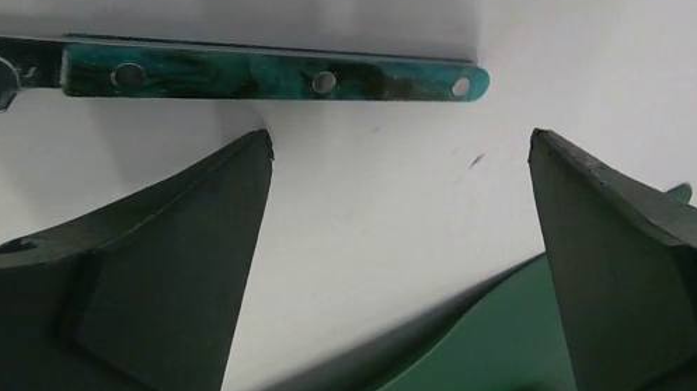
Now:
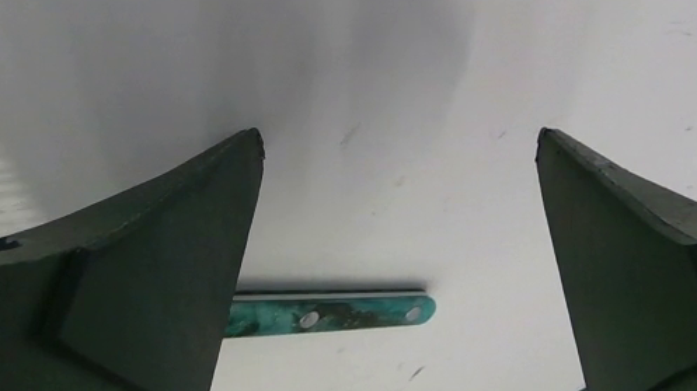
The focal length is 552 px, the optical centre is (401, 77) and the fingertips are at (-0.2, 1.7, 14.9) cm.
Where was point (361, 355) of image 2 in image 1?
[402, 135]
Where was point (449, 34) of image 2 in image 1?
out of view
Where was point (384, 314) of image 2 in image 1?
[424, 84]
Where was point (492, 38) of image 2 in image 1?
out of view
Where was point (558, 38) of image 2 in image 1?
out of view
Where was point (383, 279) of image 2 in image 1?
[419, 41]
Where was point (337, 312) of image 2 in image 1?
[360, 75]
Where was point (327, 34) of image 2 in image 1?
out of view
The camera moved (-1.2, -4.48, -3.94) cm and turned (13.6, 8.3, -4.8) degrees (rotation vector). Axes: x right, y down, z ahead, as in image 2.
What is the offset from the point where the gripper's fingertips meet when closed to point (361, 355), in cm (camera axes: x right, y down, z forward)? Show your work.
Match in image 1: (402, 135)
Lens distortion: small
Corrected for the turn = (402, 135) rotated by (-13.6, -8.3, 4.8) degrees = (308, 271)
Parallax in y = 271 - 355 = -84 px
Pixels from centre = 271 - 77 = 194 px
Depth = (focal length · move down - pixels from centre · move ahead) / parallax = (552 · (-4.48) - 194 · (-3.94)) / (-84) = (-2472.96 - (-764.36)) / (-84) = -1708.6 / (-84) = 20.3 cm
Right of the camera = (x - centre x) · depth / focal length = (361 - 401) · 20.3 / 552 = -1.5 cm
Down from the camera = (y - centre y) · depth / focal length = (355 - 77) · 20.3 / 552 = 10.2 cm
From the fingertips = (right, down, depth) - fingertips = (-1.5, 10.2, 20.3) - (-0.2, 1.7, 14.9) = (-1.3, 8.5, 5.4) cm
Would the fingertips close on that exact spot? no
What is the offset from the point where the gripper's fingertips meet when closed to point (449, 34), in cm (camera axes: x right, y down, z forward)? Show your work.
Match in image 1: out of view, so can't triangulate
Estimated depth ≈ 17.1 cm
Right of the camera = (x - centre x) · depth / focal length = (449 - 401) · 17.1 / 552 = 1.5 cm
Down from the camera = (y - centre y) · depth / focal length = (34 - 77) · 17.1 / 552 = -1.3 cm
From the fingertips = (right, down, depth) - fingertips = (1.5, -1.3, 17.1) - (-0.2, 1.7, 14.9) = (1.7, -3.0, 2.2) cm
Would the fingertips close on that exact spot? no
